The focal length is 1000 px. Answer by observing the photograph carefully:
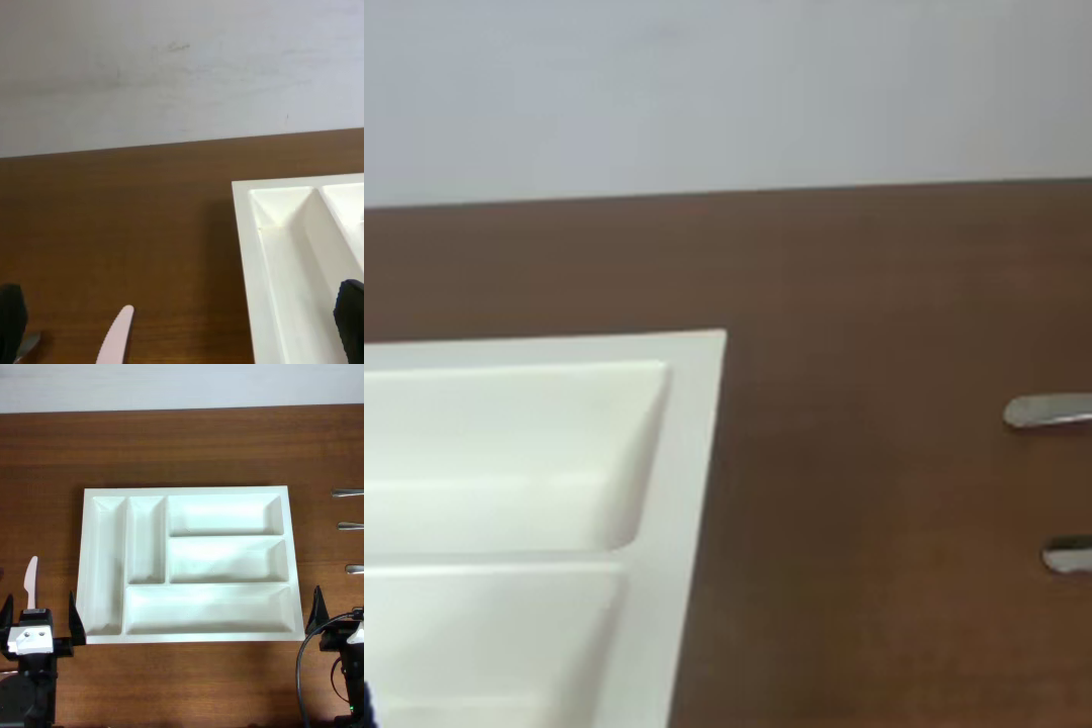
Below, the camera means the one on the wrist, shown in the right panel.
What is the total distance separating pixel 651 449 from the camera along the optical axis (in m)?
0.36

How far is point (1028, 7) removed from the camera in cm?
55.4

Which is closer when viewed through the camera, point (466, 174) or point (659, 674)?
point (659, 674)

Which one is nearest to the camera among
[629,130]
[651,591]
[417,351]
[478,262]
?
[651,591]

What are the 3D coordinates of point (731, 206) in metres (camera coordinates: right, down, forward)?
(0.004, -0.094, 0.602)

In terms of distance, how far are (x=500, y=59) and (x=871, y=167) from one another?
227mm

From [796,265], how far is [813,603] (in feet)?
0.80

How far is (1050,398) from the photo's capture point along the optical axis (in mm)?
408

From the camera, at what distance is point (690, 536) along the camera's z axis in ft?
0.97

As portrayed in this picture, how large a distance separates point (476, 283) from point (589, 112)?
0.443 ft

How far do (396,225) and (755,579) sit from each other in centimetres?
37.7

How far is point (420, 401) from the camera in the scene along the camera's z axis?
384mm

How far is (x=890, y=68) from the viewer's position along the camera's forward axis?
1.902 ft

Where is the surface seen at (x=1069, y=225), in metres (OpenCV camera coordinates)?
(0.193, -0.078, 0.544)

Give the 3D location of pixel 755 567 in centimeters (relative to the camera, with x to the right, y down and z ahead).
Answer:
(1.1, 7.0, 34.6)

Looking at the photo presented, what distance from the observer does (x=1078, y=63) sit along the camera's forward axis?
1.861 feet

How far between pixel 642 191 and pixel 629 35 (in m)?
0.10

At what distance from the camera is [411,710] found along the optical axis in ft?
1.01

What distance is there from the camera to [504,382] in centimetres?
37.6

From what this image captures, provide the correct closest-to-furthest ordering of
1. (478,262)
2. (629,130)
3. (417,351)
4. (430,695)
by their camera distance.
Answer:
1. (430,695)
2. (417,351)
3. (478,262)
4. (629,130)

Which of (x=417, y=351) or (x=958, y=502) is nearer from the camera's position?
(x=958, y=502)

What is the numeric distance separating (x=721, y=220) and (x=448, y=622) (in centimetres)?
34.1

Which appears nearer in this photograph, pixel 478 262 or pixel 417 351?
pixel 417 351
